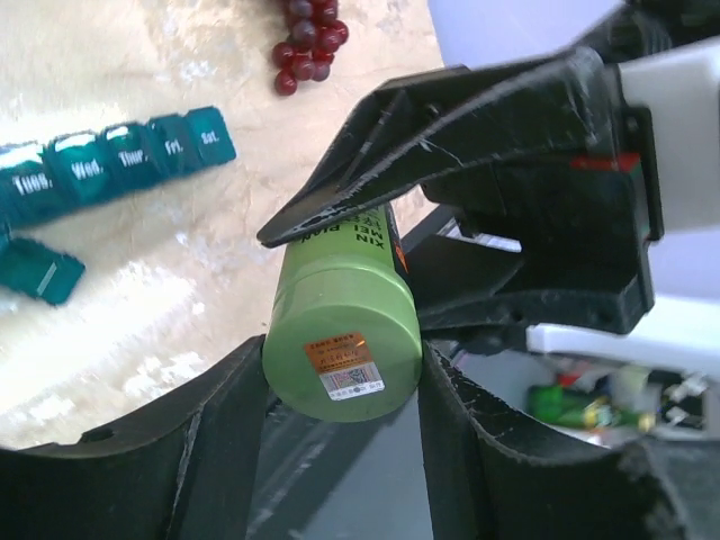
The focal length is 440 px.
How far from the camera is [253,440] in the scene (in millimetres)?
110

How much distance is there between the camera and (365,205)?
152 mm

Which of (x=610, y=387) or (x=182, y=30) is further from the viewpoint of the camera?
(x=610, y=387)

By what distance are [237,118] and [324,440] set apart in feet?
0.968

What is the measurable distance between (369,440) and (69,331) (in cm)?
30.1

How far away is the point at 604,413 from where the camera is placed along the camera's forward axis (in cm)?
67.9

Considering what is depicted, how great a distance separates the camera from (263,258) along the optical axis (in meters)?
0.372

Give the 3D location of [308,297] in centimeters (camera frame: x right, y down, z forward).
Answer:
(-1.7, 0.7, 12.5)

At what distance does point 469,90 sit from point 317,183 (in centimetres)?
6.7

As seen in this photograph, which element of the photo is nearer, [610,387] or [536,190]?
[536,190]

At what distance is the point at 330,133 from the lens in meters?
0.430

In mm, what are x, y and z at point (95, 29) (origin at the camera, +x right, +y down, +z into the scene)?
(-173, -155, 276)

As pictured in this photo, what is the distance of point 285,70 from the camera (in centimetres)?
37.5

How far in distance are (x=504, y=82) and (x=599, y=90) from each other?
0.95 inches

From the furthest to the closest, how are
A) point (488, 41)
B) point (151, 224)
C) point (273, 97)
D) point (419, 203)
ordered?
1. point (488, 41)
2. point (419, 203)
3. point (273, 97)
4. point (151, 224)

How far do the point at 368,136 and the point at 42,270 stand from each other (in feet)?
0.640

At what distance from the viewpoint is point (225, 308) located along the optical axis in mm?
344

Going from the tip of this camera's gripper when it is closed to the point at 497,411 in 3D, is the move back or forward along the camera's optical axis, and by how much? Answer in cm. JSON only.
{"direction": "back", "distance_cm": 6.4}

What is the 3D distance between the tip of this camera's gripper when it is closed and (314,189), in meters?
0.063

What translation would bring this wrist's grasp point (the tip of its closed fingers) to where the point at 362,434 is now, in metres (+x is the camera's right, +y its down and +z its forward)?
(0.004, 0.141, 0.302)

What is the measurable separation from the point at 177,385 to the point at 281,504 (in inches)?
5.76

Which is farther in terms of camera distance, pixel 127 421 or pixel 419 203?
pixel 419 203

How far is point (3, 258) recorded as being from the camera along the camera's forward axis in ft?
0.738

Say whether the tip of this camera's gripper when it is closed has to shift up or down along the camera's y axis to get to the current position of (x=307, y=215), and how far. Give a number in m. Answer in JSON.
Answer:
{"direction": "up", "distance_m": 0.045}

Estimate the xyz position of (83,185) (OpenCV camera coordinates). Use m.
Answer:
(-0.164, -0.051, 0.250)

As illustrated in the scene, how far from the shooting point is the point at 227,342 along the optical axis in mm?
345

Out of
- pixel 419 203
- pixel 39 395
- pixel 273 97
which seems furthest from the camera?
pixel 419 203
